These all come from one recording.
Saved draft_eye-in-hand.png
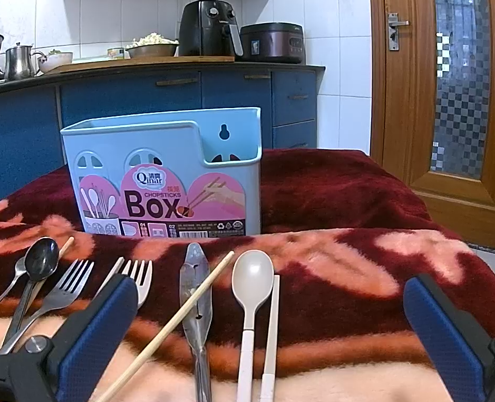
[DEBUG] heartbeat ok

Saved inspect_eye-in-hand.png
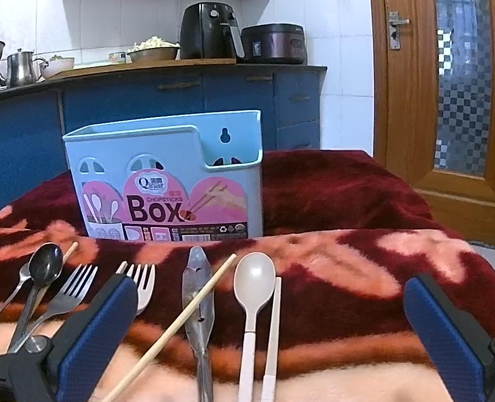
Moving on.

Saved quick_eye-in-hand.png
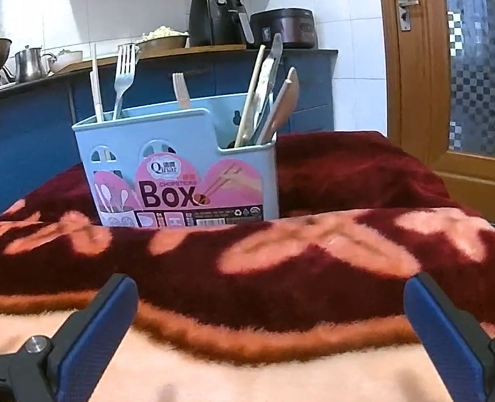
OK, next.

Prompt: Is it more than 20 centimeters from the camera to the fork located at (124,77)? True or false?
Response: True.

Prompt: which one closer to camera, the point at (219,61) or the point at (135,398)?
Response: The point at (135,398).

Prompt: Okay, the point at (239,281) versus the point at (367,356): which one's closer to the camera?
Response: The point at (367,356).

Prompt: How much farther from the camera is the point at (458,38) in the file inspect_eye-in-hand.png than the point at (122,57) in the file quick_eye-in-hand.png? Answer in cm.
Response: 70.8 centimeters.

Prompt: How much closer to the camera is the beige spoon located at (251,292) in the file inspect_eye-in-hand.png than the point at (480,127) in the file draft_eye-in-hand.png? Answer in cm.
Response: 89.8 centimeters.

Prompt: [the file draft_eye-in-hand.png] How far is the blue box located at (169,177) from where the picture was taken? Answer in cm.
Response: 26.7 centimeters.

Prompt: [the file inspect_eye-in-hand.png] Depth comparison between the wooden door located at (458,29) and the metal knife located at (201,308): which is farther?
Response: The wooden door.

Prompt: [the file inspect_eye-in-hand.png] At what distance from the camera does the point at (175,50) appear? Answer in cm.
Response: 106.9 centimeters.

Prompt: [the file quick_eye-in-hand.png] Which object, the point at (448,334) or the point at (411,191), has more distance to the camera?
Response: The point at (411,191).

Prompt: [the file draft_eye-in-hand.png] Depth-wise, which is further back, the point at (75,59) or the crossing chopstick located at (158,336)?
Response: The point at (75,59).

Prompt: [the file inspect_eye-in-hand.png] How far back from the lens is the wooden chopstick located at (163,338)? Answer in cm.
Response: 16.1 centimeters.

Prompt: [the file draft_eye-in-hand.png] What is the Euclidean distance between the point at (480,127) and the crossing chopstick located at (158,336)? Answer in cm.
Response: 145.1 centimeters.

